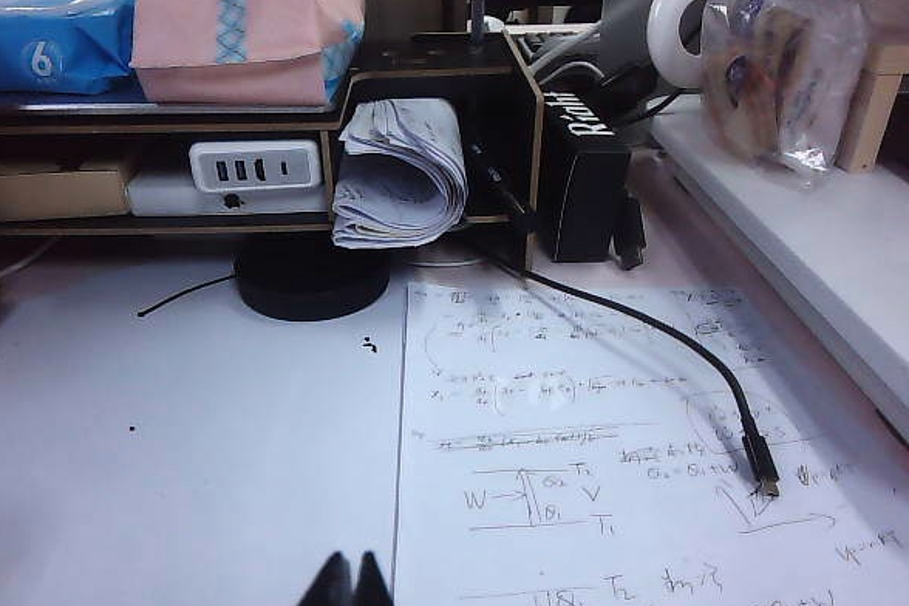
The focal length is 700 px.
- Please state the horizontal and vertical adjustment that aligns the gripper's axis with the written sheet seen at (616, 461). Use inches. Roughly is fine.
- Right 4 inches, down 6 inches.
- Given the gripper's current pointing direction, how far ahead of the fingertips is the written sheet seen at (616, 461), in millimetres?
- Approx. 174 millimetres.
